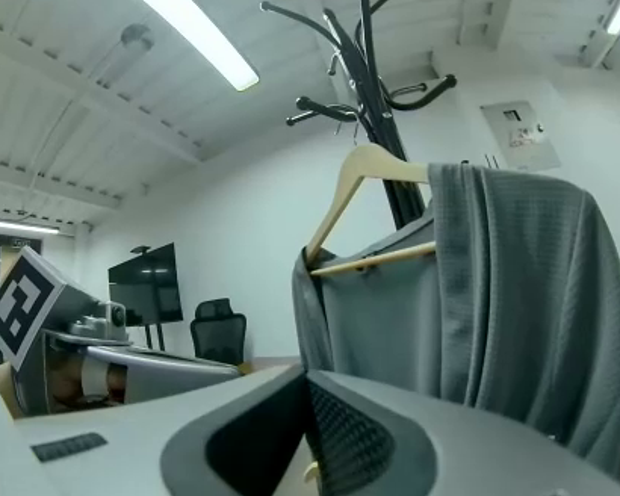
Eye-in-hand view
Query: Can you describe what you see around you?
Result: I'm in a white-walled room with a beamed ceiling and bright strip lights. In front of me, a grey garment hangs on a light wooden hanger by a dark coat stand. Further back on the left there is a dark screen on a stand, an office chair, and a box-like object with a black and white marker.
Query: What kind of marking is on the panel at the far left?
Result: A blocky black and white square pattern
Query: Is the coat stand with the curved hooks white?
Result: No, the coat stand is black.
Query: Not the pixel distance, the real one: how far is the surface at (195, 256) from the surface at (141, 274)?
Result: About 0.60 m.
